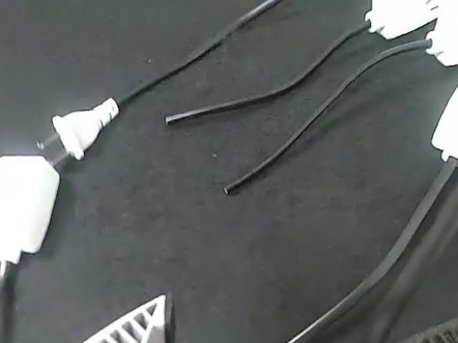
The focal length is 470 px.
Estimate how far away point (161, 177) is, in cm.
25.5
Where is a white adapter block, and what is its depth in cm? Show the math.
Pixel: (16, 211)
Opposite edges: (4, 260), (30, 157)
Span in pixels = sqrt((30 - 4)**2 + (260 - 157)**2) = 106 px
Actual span ~ 5.8 cm
Distance from the camera = focal length * actual span / span in pixels = 470 * 5.8 / 106 = 25.7 cm
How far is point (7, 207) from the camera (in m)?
0.247
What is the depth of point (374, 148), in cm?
23.8
